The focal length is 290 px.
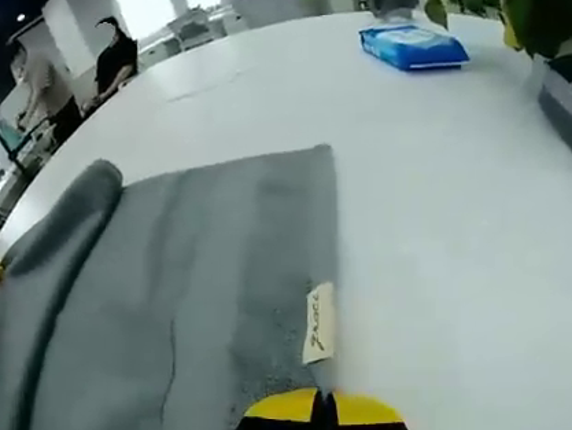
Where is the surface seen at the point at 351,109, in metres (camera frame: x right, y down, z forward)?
(0.065, -0.112, 0.283)

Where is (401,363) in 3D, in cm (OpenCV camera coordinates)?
(5.3, 6.8, 11.4)

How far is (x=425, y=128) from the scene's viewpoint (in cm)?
23.1

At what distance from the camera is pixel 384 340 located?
0.12m

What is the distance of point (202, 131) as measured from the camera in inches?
13.65

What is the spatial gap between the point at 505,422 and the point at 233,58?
0.74 m

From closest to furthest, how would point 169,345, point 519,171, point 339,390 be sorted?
point 339,390 → point 169,345 → point 519,171

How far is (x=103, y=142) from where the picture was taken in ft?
1.68

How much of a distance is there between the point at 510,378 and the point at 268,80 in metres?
0.45

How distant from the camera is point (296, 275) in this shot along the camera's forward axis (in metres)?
0.15

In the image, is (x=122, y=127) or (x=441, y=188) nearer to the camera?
(x=441, y=188)

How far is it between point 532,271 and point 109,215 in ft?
1.17

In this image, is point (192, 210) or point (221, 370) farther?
point (192, 210)

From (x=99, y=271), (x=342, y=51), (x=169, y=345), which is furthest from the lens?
(x=342, y=51)

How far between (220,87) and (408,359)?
0.49 metres

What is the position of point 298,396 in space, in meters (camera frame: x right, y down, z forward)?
(0.003, 0.065, 0.089)

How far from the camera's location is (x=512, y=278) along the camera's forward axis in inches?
4.78

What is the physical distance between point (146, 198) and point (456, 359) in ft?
0.91

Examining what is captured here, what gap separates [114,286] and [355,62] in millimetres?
416

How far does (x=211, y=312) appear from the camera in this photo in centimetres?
15.2

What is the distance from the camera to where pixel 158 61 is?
8.745 feet

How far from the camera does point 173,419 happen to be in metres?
0.11

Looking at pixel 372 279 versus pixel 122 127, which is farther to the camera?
pixel 122 127
